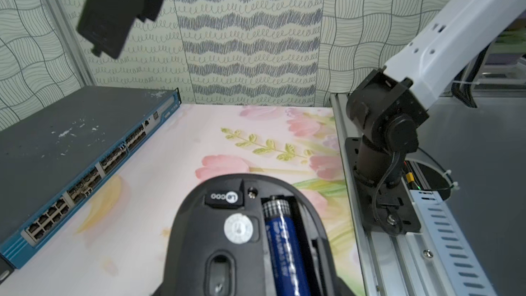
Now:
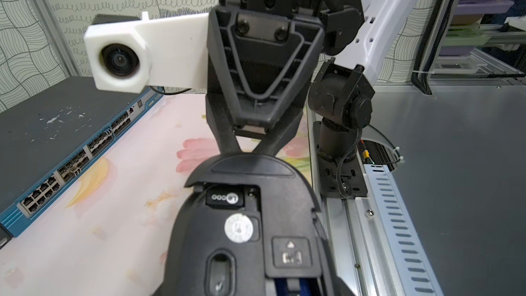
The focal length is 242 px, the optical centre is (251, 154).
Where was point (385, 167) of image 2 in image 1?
[435, 194]
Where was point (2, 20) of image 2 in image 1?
[17, 29]
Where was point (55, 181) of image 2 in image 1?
[64, 203]
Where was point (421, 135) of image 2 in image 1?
[474, 155]
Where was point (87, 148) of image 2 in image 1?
[99, 165]
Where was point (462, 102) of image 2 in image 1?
[516, 117]
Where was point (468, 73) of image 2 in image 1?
[516, 83]
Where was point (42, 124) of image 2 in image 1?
[54, 137]
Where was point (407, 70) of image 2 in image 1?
[447, 80]
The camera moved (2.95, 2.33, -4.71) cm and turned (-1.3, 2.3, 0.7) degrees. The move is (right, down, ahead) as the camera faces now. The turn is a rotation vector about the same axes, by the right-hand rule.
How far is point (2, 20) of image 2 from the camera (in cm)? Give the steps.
In image 1: (17, 29)
Lens distortion: small, but non-square pixels can throw off triangulation
Depth ≈ 59.0 cm
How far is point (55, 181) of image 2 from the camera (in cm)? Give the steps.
In image 1: (64, 203)
Lens distortion: small
Corrected for the turn = (64, 203) rotated by (1.3, -2.3, -0.7) degrees = (49, 201)
Shift in y = 201 - 181 = 20 px
Pixels from centre = 201 - 154 = 47 px
Depth = (focal length * move down - pixels from centre * move ahead) / shift = (242 * 2.33 - 47 * (-4.71)) / 20 = (563.86 - (-221.37)) / 20 = 785.23 / 20 = 39.3 cm
